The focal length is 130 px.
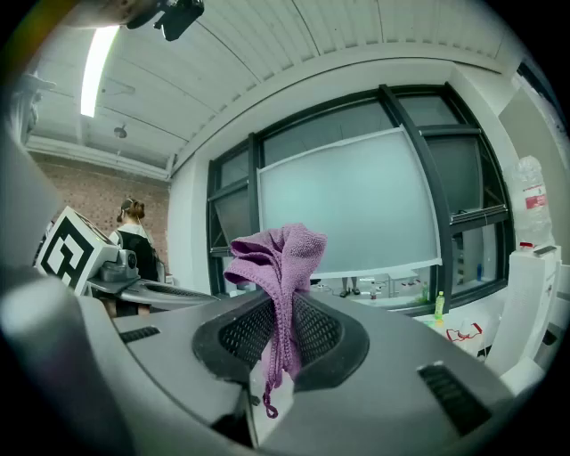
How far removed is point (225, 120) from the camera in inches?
53.58

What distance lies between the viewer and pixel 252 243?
11.7 centimetres

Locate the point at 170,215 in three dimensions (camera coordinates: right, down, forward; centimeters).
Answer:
(-212.2, -19.8, 203.8)

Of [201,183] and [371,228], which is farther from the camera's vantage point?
[201,183]

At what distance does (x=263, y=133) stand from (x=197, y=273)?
6.816ft

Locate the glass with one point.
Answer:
[356,204]

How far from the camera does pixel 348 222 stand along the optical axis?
42.35 inches

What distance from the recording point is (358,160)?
1053 mm

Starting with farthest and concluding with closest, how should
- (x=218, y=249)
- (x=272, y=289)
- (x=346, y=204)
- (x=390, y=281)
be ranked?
(x=218, y=249) → (x=390, y=281) → (x=346, y=204) → (x=272, y=289)

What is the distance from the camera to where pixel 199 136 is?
1.563m

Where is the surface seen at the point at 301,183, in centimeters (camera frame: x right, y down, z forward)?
(15.8, -42.6, 129.9)

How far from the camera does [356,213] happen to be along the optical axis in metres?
1.049

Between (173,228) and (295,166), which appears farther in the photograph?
(173,228)

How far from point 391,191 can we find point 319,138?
35.98 inches

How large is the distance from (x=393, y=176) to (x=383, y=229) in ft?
1.496

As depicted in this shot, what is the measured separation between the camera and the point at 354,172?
1071 millimetres

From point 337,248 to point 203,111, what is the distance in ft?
7.460

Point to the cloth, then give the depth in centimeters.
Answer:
[277, 257], 10.6 centimeters

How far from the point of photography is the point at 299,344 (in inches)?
3.38
